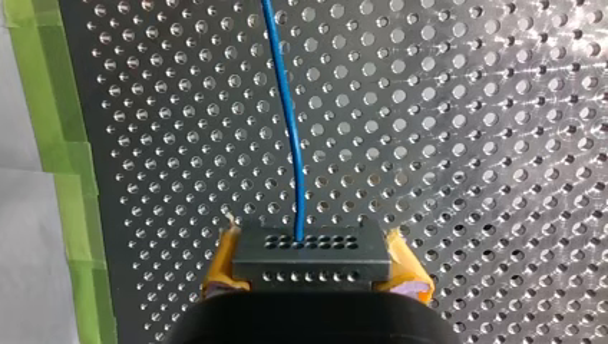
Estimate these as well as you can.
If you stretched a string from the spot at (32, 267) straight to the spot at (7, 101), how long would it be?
15.6 cm
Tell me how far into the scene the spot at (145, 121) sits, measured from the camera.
34.6 cm
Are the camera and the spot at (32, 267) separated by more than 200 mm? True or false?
true
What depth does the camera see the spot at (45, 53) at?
34.7 cm
